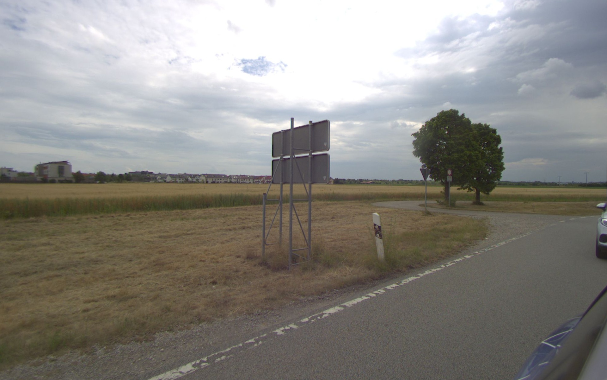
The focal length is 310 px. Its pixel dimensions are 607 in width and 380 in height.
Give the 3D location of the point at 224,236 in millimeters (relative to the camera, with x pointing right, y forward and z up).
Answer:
(-2382, 10048, -1549)

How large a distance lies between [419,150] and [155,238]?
973 inches

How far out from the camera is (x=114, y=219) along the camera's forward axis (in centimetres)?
1397

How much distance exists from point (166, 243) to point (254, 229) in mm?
3579

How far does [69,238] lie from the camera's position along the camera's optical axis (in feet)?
29.9

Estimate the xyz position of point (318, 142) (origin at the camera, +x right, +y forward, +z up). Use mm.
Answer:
(390, 6582, 891)

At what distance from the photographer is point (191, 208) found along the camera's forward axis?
20.1m

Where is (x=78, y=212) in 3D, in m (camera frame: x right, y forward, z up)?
(-10.97, 15.58, -1.22)

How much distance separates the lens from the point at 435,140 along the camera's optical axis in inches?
1055

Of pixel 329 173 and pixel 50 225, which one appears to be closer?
pixel 329 173

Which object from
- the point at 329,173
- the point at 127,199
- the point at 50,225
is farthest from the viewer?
the point at 127,199

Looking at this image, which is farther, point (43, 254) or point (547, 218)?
point (547, 218)

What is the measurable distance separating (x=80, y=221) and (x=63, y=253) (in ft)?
21.1

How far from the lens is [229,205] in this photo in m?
22.2

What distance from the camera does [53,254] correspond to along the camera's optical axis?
7.30m

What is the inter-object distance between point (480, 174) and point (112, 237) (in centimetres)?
3156

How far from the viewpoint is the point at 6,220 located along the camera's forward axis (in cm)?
1260

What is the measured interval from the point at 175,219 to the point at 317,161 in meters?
9.67

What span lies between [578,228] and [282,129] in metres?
12.6

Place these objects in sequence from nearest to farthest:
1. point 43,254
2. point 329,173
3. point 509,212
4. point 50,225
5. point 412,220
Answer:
point 329,173
point 43,254
point 50,225
point 412,220
point 509,212

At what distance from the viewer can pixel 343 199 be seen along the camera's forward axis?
1315 inches

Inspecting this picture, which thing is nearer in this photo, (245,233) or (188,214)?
(245,233)

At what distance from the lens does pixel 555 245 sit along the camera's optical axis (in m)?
8.25
